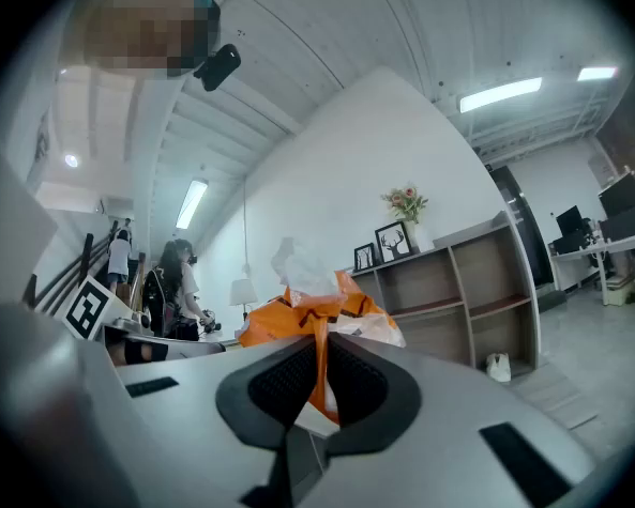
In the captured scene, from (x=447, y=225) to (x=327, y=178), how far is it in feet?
2.79

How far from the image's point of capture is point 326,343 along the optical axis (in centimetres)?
9.8

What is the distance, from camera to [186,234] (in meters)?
3.02

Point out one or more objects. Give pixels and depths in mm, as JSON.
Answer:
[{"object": "shelf", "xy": [466, 273], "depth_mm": 523}, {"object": "pack", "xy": [317, 305], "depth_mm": 111}]

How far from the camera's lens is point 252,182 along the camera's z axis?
2.00 m

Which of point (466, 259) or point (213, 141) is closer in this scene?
point (466, 259)

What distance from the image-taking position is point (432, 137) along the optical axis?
0.65 metres

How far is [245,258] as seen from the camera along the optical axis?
5.844 feet

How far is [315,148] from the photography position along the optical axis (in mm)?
1268

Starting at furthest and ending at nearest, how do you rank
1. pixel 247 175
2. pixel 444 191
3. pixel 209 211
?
pixel 209 211 → pixel 247 175 → pixel 444 191

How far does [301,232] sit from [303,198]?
28.7cm

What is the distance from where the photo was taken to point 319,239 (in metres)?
1.09

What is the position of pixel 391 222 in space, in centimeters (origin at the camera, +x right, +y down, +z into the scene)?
(38.0, -16.1, 77.7)

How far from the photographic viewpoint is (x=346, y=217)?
0.97 meters

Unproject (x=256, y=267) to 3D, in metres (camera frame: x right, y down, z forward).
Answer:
(-0.623, 0.141, 1.600)

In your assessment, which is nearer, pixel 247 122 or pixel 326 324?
pixel 326 324

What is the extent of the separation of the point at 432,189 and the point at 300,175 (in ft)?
3.44

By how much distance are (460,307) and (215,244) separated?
324.6cm
